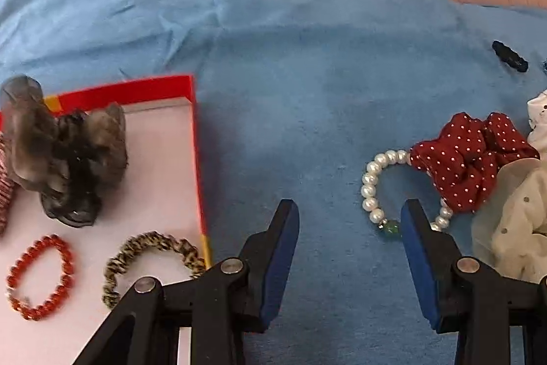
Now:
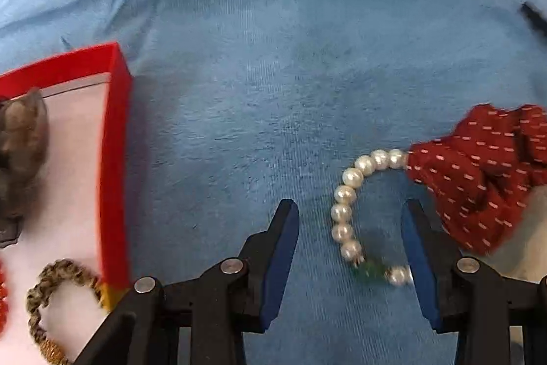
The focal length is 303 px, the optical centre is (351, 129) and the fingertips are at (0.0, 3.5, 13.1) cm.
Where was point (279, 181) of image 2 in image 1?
[323, 172]
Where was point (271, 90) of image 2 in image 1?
[309, 113]
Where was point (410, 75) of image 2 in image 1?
[409, 100]
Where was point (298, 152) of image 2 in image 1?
[334, 153]
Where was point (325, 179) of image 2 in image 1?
[354, 169]
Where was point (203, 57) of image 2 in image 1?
[254, 91]
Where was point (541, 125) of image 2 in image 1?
[505, 125]
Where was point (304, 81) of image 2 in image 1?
[334, 106]
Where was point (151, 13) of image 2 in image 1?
[203, 56]
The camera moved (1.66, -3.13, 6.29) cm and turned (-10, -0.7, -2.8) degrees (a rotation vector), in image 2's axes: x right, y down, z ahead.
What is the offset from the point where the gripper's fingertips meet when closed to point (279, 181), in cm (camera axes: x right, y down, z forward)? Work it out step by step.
In image 1: (323, 172)
Lens distortion: small
With the camera's turn undone = (323, 172) rotated by (10, 0.7, 2.8) degrees = (326, 118)
Disparity in y = 118 − 181 = -63 px
Pixels from centre = 118 − 129 = -11 px
Depth = (focal length × move down − pixels from centre × move ahead) / disparity = (303 × (-3.13) − (-11) × 6.29) / (-63) = (-948.39 − (-69.19)) / (-63) = -879.2 / (-63) = 14.0 cm
Right of the camera = (x − centre x) × depth / focal length = (279 − 351) × 14.0 / 303 = -3.3 cm
Down from the camera = (y − centre y) × depth / focal length = (181 − 129) × 14.0 / 303 = 2.4 cm
Offset = (right, down, depth) − fingertips = (-3.3, 2.4, 14.0) − (0.0, 3.5, 13.1) = (-3.3, -1.1, 0.9) cm
Between the fingers? maybe
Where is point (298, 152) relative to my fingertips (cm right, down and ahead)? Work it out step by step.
In image 1: (334, 153)
Lens distortion: small
With the camera's turn undone = (334, 153) rotated by (10, 0.7, 2.8) degrees = (338, 99)
Disparity in y = 99 − 152 = -53 px
Pixels from centre = 99 − 129 = -30 px
Depth = (focal length × move down − pixels from centre × move ahead) / disparity = (303 × (-3.13) − (-30) × 6.29) / (-53) = (-948.39 − (-188.7)) / (-53) = -759.69 / (-53) = 14.3 cm
Right of the camera = (x − centre x) × depth / focal length = (298 − 351) × 14.3 / 303 = -2.5 cm
Down from the camera = (y − centre y) × depth / focal length = (152 − 129) × 14.3 / 303 = 1.1 cm
Offset = (right, down, depth) − fingertips = (-2.5, 1.1, 14.3) − (0.0, 3.5, 13.1) = (-2.5, -2.4, 1.2) cm
Between the fingers? no
